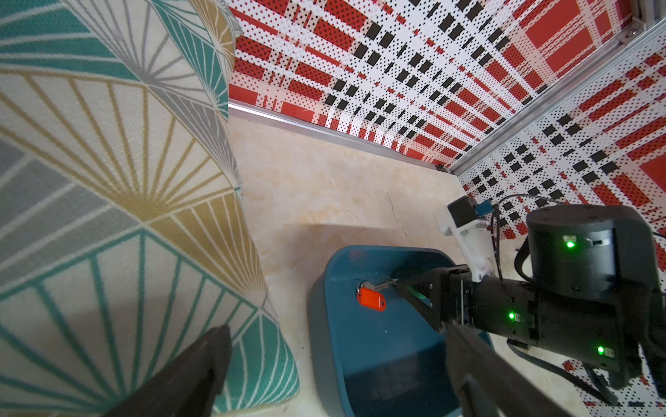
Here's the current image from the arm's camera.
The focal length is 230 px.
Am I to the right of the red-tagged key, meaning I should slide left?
no
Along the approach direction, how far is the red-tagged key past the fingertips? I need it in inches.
6.7 inches
